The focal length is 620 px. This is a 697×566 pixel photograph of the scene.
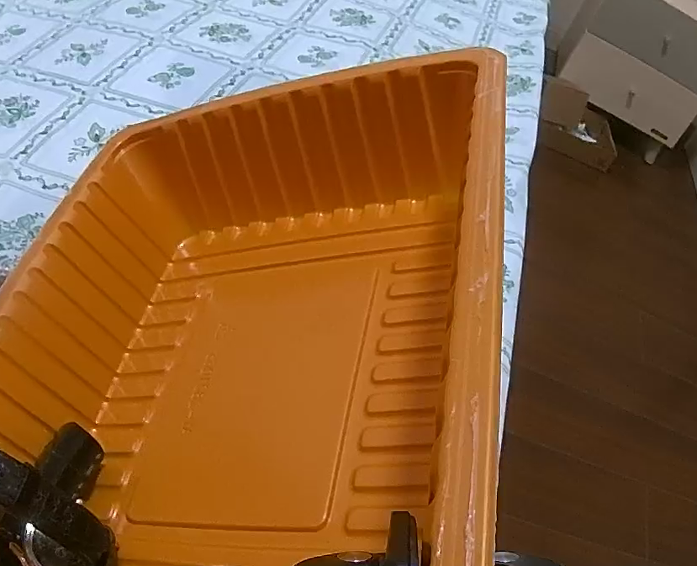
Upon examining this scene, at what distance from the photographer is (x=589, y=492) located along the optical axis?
0.934 m

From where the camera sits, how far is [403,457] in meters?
0.200

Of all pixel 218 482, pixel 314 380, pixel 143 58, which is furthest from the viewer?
pixel 143 58

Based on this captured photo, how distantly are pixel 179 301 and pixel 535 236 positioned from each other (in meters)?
1.146

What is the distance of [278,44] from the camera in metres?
0.532

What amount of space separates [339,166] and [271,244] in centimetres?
5.2

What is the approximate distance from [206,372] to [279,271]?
63mm

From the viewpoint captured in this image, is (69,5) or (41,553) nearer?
(41,553)

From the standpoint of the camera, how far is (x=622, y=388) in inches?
43.44

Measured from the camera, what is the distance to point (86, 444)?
0.752 ft

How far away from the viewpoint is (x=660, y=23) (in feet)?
4.764

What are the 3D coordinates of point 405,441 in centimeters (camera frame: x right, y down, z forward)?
(1.9, 5.3, 20.4)

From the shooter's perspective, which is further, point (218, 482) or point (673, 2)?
point (673, 2)

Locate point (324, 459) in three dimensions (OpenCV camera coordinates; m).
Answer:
(-0.009, 0.060, 0.210)

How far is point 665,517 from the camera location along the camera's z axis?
92.9 centimetres

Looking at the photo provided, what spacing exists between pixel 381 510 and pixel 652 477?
38.86 inches

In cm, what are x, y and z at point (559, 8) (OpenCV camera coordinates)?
(60.5, -85.4, 170.5)

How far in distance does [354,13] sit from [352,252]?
415 millimetres

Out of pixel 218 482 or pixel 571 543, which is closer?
pixel 218 482

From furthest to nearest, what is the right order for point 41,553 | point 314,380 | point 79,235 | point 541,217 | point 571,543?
point 541,217, point 571,543, point 79,235, point 314,380, point 41,553

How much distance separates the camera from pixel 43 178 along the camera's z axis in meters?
0.355

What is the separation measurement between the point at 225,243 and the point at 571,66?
1.561m

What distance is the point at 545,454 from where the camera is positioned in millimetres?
966
